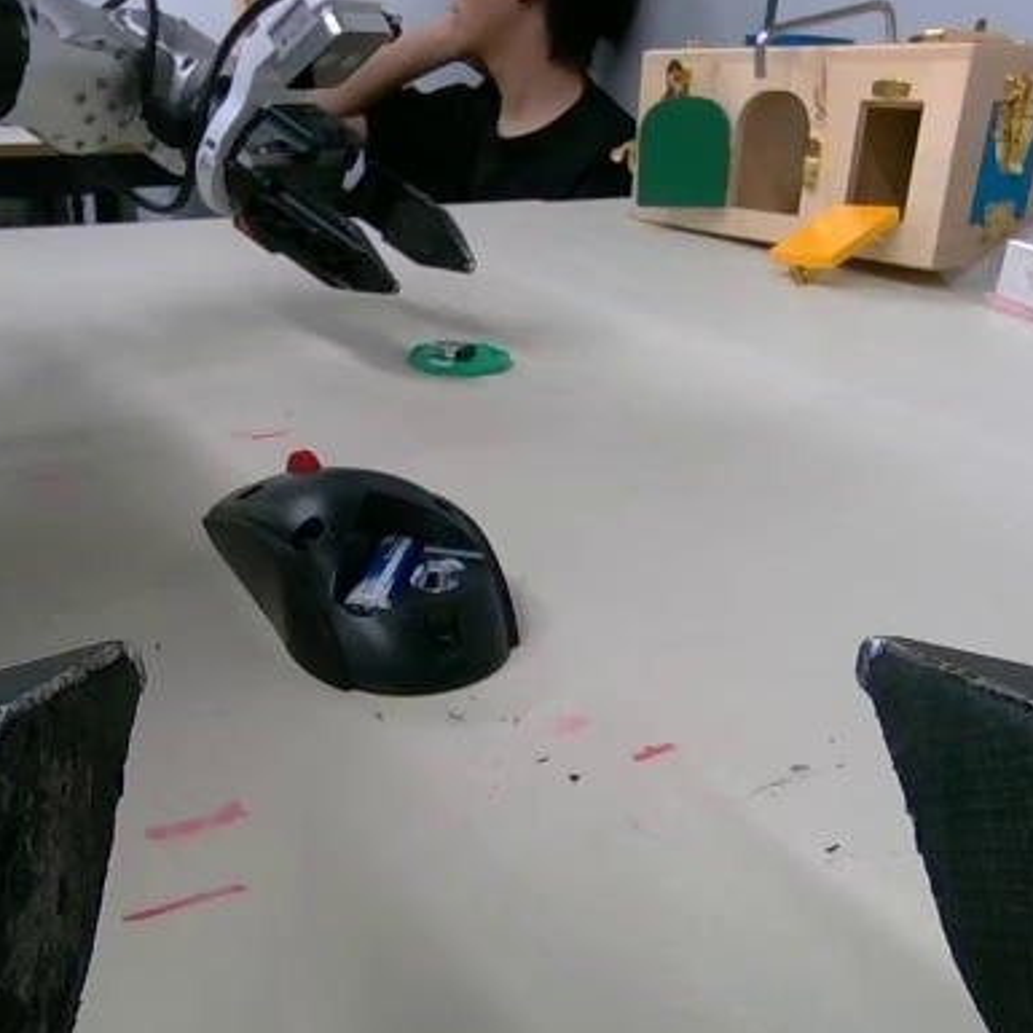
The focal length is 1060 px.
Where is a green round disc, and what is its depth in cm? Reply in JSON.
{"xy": [436, 358], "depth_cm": 49.4}
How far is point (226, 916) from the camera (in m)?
0.183
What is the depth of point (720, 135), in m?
0.789
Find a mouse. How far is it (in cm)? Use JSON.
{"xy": [382, 588], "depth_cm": 26.1}
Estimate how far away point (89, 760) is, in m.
0.091
